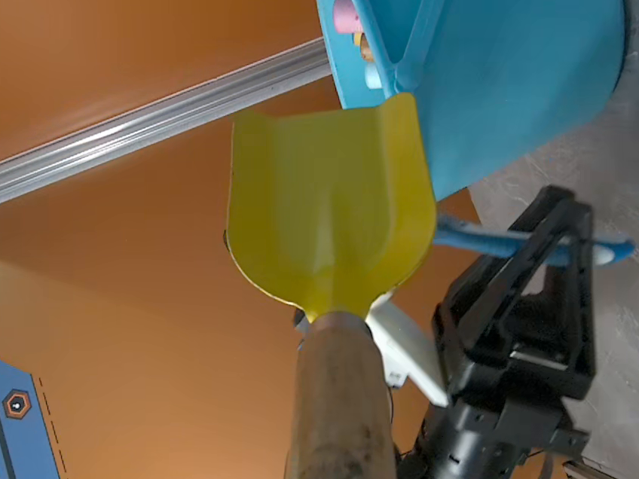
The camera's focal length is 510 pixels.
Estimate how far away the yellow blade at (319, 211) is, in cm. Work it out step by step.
Real size: about 5.7 cm
Endpoints: (228, 222), (433, 199)
Size in pixels = sqrt((433 - 228)^2 + (222 - 199)^2) = 206 px
Distance = focal length * real size / size in pixels = 510 * 5.7 / 206 = 14.1 cm
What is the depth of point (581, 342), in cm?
24.7
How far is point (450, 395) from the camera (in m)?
0.26
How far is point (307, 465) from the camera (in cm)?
8.6
